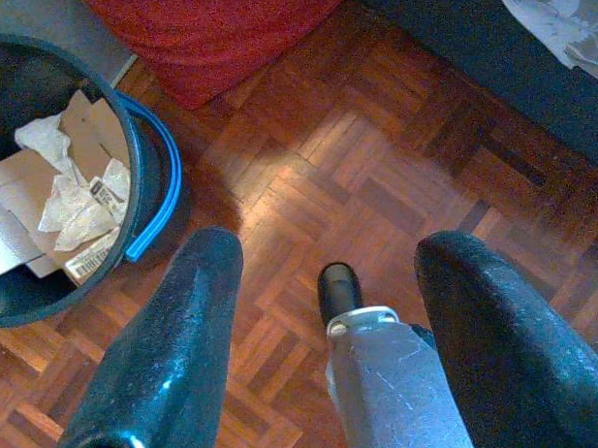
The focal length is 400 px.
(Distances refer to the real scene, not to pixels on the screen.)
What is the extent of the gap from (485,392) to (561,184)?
0.72m

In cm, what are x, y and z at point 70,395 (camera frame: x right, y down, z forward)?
(-38.7, 29.0, 65.1)

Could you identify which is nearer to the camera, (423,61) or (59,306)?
(59,306)

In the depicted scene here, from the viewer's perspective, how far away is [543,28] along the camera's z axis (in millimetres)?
457

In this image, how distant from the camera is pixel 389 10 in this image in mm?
609

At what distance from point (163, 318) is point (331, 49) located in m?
0.69

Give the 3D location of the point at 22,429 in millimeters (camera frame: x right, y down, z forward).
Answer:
(-466, 346, 651)

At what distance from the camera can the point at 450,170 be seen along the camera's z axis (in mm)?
659

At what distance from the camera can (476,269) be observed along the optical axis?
76 mm

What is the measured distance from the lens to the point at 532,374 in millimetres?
58

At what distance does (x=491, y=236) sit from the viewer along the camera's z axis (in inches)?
25.51

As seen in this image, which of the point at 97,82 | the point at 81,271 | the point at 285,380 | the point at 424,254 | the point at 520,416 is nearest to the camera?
the point at 520,416

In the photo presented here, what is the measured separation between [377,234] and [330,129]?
0.642 ft

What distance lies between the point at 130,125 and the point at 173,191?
9.2cm

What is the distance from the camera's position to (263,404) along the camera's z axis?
64.5 centimetres

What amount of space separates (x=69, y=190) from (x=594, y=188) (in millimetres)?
825

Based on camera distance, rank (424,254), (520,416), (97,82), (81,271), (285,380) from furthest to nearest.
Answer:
(285,380) > (81,271) > (97,82) > (424,254) > (520,416)

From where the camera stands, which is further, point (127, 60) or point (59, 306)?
point (127, 60)

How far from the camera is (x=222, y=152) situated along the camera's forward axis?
0.67 metres

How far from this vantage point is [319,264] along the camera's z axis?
65.8cm

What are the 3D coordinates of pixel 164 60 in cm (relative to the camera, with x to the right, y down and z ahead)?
(-18.4, -22.2, 52.6)

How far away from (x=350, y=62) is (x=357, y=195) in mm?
230
